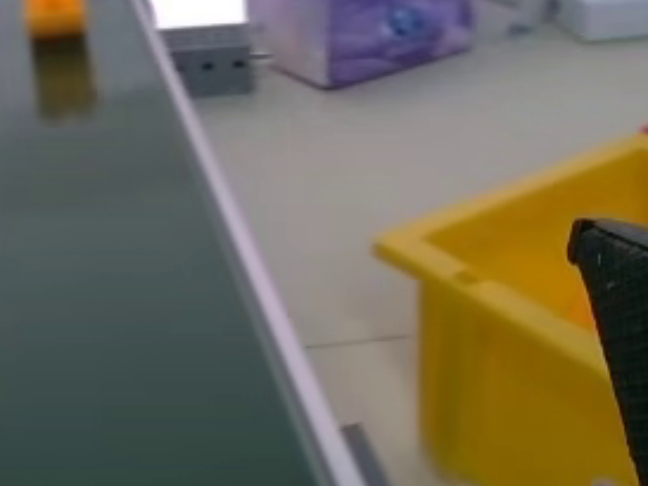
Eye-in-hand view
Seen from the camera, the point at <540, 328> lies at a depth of 24.7 cm.
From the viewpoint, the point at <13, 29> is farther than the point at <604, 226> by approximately 39.8 cm.
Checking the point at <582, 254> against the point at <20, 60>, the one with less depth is the point at <582, 254>.
